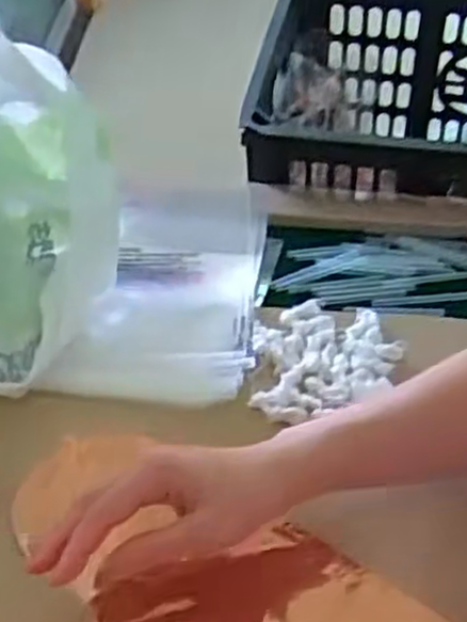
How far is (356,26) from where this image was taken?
3.101 feet

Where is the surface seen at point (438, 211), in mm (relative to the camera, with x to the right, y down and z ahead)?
(185, -88, 728)

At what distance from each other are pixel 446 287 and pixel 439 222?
0.263ft

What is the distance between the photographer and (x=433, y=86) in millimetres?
984

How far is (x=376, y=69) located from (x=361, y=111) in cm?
5.0

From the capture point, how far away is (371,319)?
61.7cm

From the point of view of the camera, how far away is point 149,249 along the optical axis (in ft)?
2.237

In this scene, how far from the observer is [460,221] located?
2.343ft

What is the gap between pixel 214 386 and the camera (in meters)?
0.581

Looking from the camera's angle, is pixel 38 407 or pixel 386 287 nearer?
pixel 38 407

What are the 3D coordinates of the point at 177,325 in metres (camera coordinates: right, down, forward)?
(-0.043, 0.013, 0.633)

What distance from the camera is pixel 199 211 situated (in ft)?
2.344

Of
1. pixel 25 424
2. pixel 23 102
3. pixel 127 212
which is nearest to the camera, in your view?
pixel 25 424

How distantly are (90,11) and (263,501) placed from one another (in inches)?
90.58

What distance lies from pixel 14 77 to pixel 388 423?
14.76 inches

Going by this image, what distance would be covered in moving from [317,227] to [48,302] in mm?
242

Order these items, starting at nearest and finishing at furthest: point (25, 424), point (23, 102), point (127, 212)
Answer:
point (25, 424) < point (23, 102) < point (127, 212)

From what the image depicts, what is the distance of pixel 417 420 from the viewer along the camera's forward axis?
0.488 metres

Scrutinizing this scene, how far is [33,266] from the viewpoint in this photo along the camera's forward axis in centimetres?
64.0

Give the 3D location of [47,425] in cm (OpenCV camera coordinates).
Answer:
(-13.0, 8.1, 56.7)

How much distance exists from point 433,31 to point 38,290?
1.883ft

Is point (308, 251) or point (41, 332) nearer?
point (41, 332)

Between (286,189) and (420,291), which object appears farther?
(286,189)
